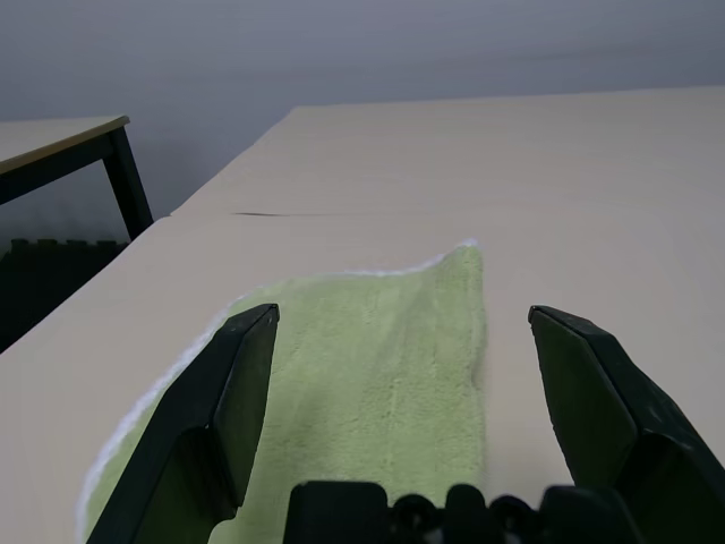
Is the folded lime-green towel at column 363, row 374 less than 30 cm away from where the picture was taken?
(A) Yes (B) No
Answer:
(A)
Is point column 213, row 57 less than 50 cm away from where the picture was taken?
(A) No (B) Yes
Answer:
(A)
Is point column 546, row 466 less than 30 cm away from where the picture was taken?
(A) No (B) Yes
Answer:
(B)
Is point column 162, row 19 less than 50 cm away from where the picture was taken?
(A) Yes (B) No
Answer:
(B)
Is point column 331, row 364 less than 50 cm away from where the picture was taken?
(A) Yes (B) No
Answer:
(A)
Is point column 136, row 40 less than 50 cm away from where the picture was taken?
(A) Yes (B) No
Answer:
(B)
